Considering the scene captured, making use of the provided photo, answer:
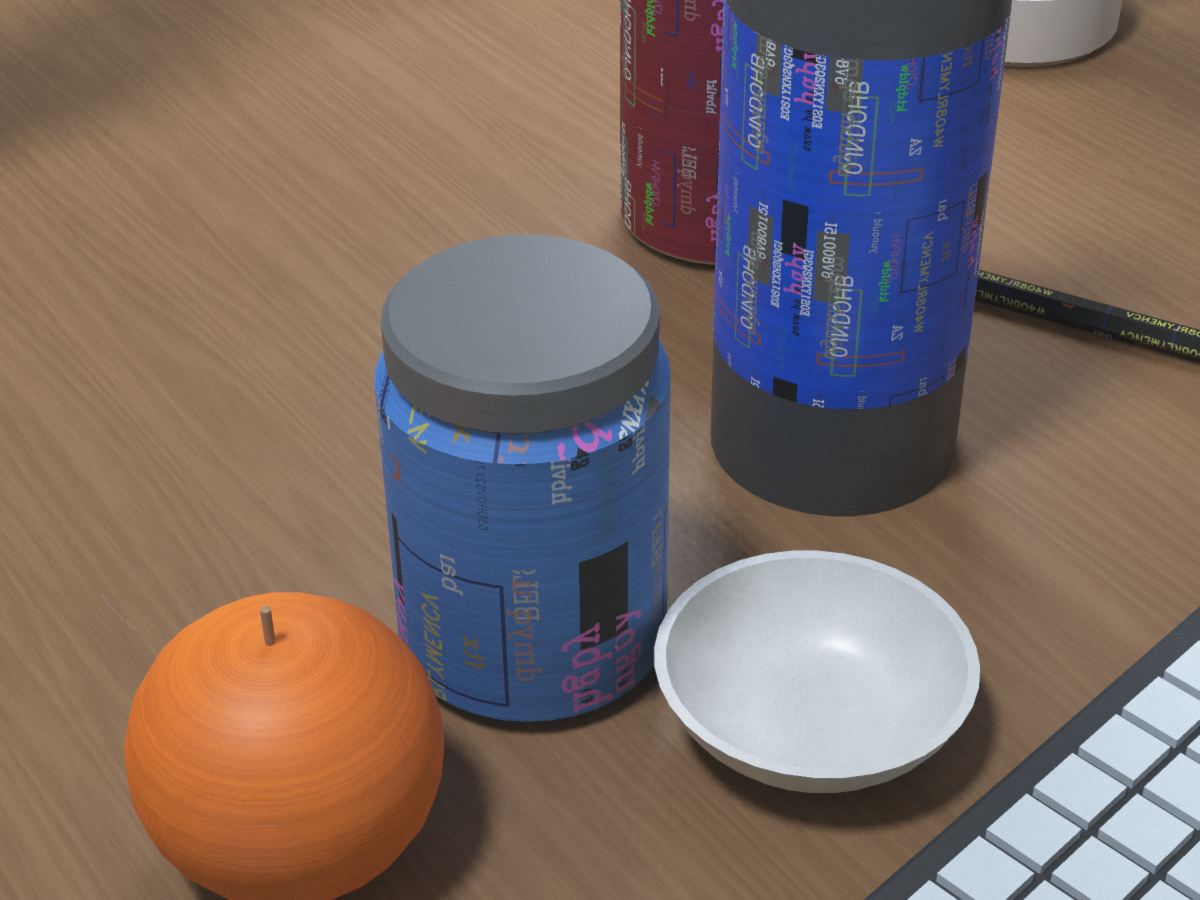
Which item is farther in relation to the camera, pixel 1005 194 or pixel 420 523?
pixel 1005 194

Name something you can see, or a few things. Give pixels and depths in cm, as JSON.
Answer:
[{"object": "jar", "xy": [526, 473], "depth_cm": 48.3}]

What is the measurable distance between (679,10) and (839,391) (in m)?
0.15

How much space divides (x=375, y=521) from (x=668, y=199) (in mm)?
166

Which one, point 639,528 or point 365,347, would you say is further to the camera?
point 365,347

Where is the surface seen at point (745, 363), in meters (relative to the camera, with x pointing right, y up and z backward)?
(0.042, 0.025, -0.591)

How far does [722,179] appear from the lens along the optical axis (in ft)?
1.88

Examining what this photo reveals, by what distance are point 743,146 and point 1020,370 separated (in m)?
0.16

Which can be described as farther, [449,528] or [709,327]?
[709,327]

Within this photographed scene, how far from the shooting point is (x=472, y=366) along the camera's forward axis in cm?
47.8

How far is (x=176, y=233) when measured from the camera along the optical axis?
2.409 feet

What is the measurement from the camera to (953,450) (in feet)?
2.04

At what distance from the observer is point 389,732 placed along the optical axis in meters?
0.47

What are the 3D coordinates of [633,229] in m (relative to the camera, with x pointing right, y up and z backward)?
(0.012, 0.078, -0.722)

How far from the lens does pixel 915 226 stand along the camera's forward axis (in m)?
0.55

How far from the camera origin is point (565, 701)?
20.96 inches

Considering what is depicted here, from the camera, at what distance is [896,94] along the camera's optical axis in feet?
1.71

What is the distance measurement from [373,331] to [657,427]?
8.16 inches
